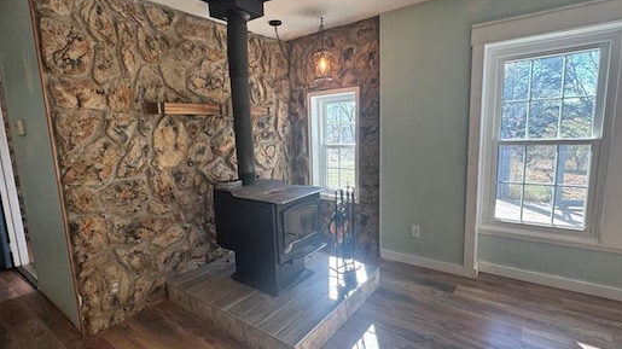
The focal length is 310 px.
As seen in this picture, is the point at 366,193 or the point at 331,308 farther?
the point at 366,193

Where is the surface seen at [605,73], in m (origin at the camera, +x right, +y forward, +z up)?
(2.14, 2.44, 0.74)

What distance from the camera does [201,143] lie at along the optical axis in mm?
2871

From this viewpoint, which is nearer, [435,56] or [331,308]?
[331,308]

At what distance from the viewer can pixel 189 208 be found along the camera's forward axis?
9.08 feet

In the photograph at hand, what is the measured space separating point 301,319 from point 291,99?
264 centimetres

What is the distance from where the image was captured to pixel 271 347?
1.92 meters

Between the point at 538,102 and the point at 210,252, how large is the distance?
125 inches

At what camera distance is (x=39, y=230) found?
2.38 m

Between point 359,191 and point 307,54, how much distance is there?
171cm

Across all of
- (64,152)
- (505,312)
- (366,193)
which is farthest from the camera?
(366,193)

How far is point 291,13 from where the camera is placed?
291 centimetres

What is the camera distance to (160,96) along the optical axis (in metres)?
2.51

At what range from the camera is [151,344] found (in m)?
2.05

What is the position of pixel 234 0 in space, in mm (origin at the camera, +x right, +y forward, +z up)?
(-579, 2299, 1302)

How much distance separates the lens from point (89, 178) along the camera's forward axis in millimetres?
2098

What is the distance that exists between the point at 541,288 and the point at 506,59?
1.94m

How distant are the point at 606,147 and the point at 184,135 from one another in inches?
132

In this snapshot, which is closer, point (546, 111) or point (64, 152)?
point (64, 152)

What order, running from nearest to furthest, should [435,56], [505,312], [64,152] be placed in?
[64,152] < [505,312] < [435,56]

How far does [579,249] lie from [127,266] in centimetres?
361

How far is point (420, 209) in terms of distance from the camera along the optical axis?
10.2 feet

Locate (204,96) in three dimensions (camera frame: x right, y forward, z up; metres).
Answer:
(-1.02, 2.88, 0.75)
